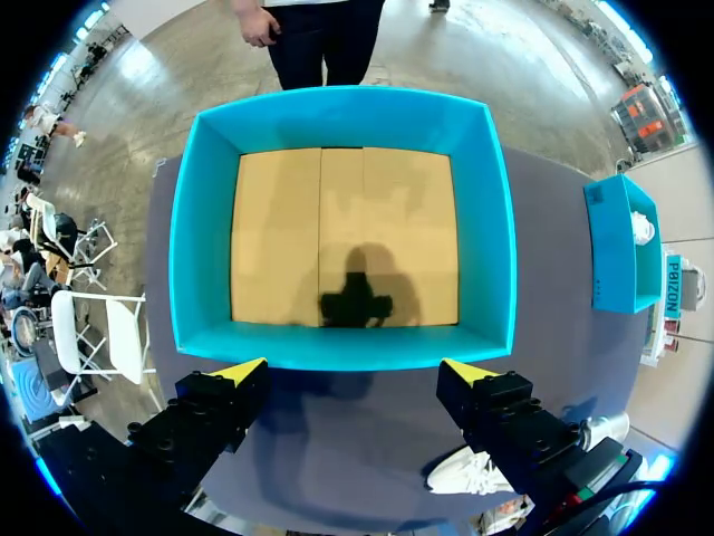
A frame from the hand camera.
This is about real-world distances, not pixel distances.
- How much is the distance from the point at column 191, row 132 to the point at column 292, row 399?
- Best guess: 0.423 metres.
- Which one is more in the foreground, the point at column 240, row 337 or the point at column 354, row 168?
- It's the point at column 240, row 337.
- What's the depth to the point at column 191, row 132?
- Estimated at 0.204 metres.
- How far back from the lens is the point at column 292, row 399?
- About 0.341 metres from the camera.
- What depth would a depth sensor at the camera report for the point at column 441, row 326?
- The depth is 0.331 metres.
